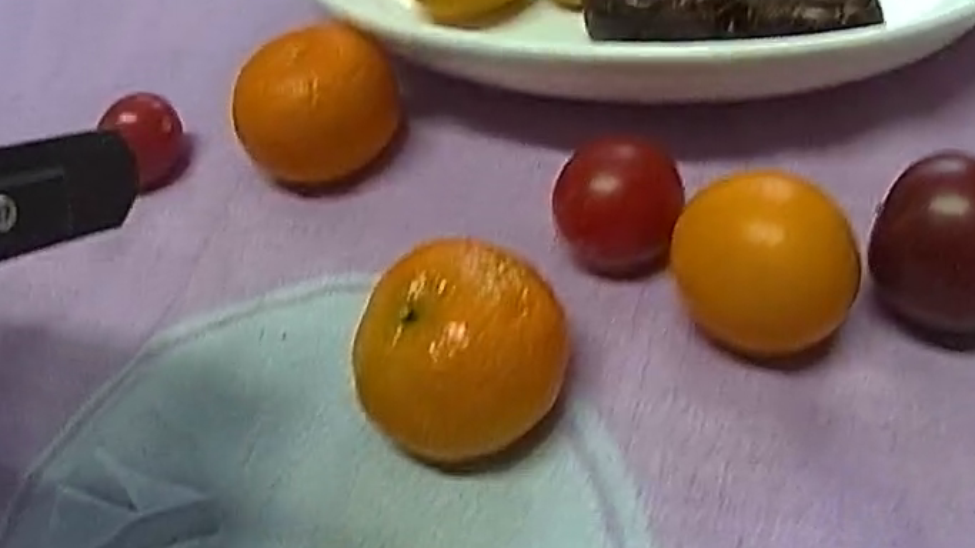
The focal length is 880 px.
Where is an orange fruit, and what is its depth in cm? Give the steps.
Location: (464, 341)
Edge pixels: (419, 459), (503, 249)
Size in pixels = sqrt((503 - 419)^2 + (459 - 249)^2) = 226 px
True size ≈ 4.3 cm
Depth = focal length * true size / size in pixels = 880 * 4.3 / 226 = 16.7 cm
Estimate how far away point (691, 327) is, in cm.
19.0
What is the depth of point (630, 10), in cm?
21.9
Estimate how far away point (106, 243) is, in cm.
23.2
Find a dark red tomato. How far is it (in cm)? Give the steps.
Location: (614, 193)
Edge pixels: (618, 139), (618, 274)
Size in pixels = 274 - 139 = 135 px
True size ≈ 3.0 cm
Depth = focal length * true size / size in pixels = 880 * 3.0 / 135 = 19.6 cm
